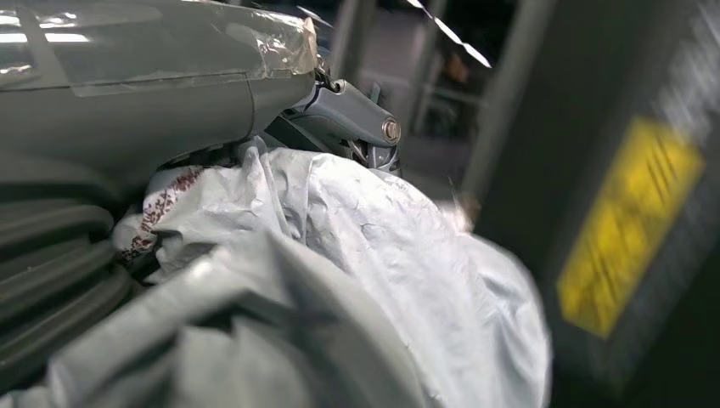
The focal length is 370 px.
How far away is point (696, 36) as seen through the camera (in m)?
0.135

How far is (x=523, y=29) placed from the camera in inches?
6.46

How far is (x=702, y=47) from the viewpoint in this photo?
135 mm
